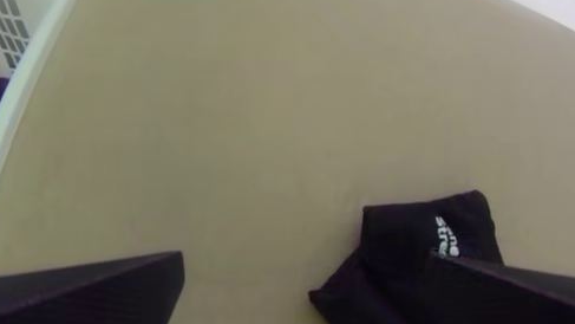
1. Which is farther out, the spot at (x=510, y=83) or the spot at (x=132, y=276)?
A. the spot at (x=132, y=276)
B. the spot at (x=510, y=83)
B
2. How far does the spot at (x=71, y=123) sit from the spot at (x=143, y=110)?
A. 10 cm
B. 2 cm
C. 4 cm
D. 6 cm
D
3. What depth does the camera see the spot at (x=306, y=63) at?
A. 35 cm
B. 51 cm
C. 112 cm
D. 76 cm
A
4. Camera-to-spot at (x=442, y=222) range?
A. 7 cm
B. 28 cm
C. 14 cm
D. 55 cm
B
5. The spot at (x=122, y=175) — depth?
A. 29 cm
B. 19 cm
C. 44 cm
A
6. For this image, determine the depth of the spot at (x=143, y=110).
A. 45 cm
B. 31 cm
B
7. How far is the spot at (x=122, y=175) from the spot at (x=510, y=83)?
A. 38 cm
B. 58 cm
A
